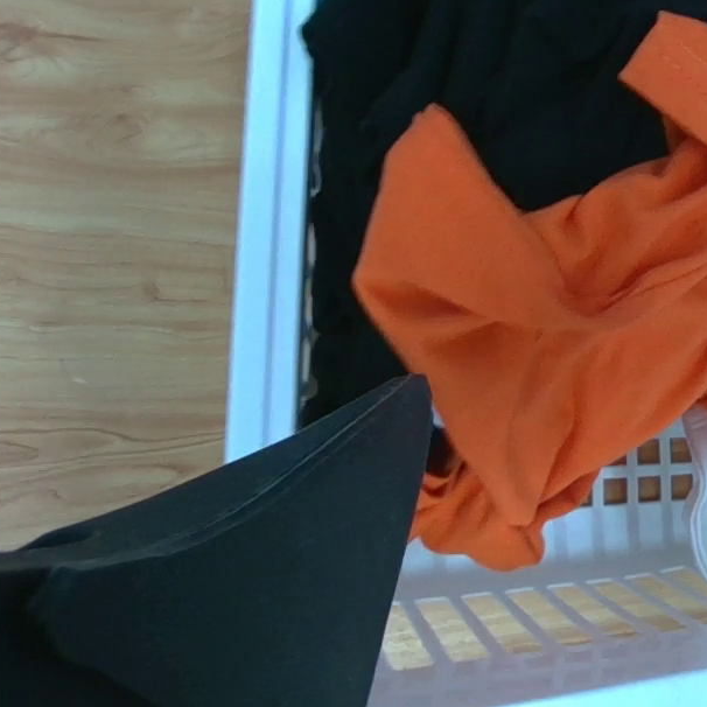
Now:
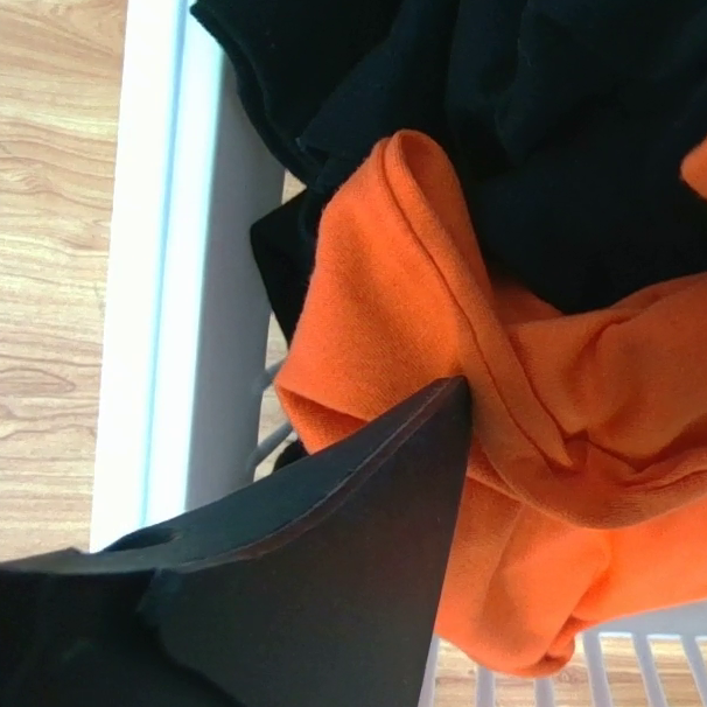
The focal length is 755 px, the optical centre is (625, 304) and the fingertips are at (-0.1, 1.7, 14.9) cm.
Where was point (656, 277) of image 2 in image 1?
[592, 176]
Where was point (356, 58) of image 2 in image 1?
[396, 77]
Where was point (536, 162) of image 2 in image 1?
[511, 130]
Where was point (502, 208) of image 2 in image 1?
[497, 154]
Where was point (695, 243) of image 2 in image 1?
[611, 154]
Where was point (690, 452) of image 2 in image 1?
[647, 273]
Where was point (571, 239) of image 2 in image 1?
[542, 157]
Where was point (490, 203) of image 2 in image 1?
[490, 153]
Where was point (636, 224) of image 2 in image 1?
[578, 145]
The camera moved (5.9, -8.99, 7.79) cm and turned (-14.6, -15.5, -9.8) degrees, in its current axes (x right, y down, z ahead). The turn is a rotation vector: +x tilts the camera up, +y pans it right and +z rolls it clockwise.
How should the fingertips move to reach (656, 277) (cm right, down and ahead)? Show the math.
In image 1: (592, 176)
Lens distortion: small
With the camera's turn undone = (592, 176) rotated by (14.6, 15.5, 9.8) degrees = (849, -29)
Shift in y = -29 - 277 = -306 px
Pixels from centre = -29 - 304 = -333 px
Depth = (focal length * move down - pixels from centre * move ahead) / shift = (755 * (-8.99) - (-333) * 7.79) / (-306) = (-6787.45 - (-2594.07)) / (-306) = -4193.38 / (-306) = 13.7 cm
Right of the camera = (x - centre x) * depth / focal length = (656 - 625) * 13.7 / 755 = 0.6 cm
Down from the camera = (y - centre y) * depth / focal length = (277 - 304) * 13.7 / 755 = -0.5 cm
From the fingertips = (right, down, depth) - fingertips = (0.6, -0.5, 13.7) - (-0.1, 1.7, 14.9) = (0.7, -2.2, -1.2) cm
Would the fingertips close on that exact spot? no
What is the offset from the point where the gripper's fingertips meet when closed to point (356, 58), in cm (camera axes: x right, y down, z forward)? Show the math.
In image 1: (396, 77)
Lens distortion: small
With the camera's turn undone = (396, 77) rotated by (14.6, 15.5, 9.8) degrees = (655, -164)
Shift in x = 655 - 356 = 299 px
Pixels from centre = 655 - 625 = 30 px
Depth = (focal length * move right - pixels from centre * move ahead) / shift = (755 * 5.9 - 30 * 7.79) / 299 = (4454.5 - 233.7) / 299 = 4220.8 / 299 = 14.1 cm
Right of the camera = (x - centre x) * depth / focal length = (356 - 625) * 14.1 / 755 = -5.0 cm
Down from the camera = (y - centre y) * depth / focal length = (58 - 304) * 14.1 / 755 = -4.6 cm
From the fingertips = (right, down, depth) - fingertips = (-5.0, -4.6, 14.1) - (-0.1, 1.7, 14.9) = (-4.9, -6.3, -0.8) cm
Would the fingertips close on that exact spot? no
